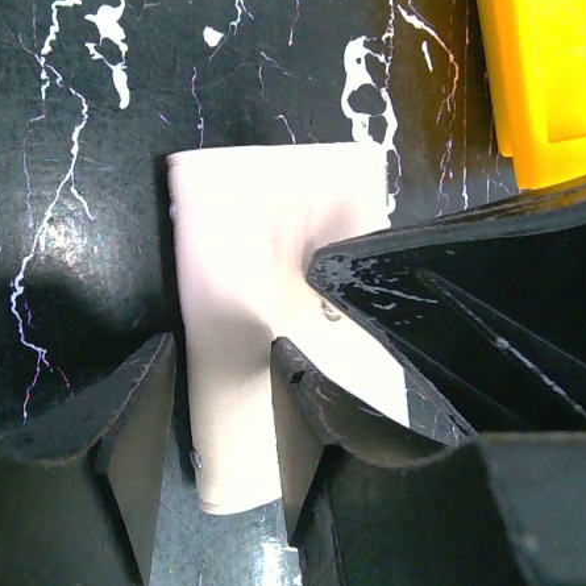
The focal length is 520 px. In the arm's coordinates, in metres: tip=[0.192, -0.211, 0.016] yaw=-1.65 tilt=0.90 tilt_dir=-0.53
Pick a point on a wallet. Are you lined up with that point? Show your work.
Wallet: pixel (262, 225)
Where the gripper would land if it went straight down: (219, 349)
Offset right in the image: about 0.011 m
Offset up in the image: about 0.036 m
Image right, in the arm's axes = (cos(yaw), sin(yaw)) = (cos(-1.65), sin(-1.65)) = (-0.079, -0.997)
Image up, in the arm's axes = (-sin(yaw), cos(yaw)) = (0.997, -0.079)
Move = offset right * image right + offset up * image up = 0.011 * (-0.079, -0.997) + 0.036 * (0.997, -0.079) = (0.035, -0.014) m
Goal = tip + move = (0.192, -0.211) + (0.035, -0.014) = (0.227, -0.225) m
Length of the move = sqrt(0.035^2 + (-0.014)^2) = 0.038 m
Lined up (within 0.02 m)? 0.038 >= 0.02, so no
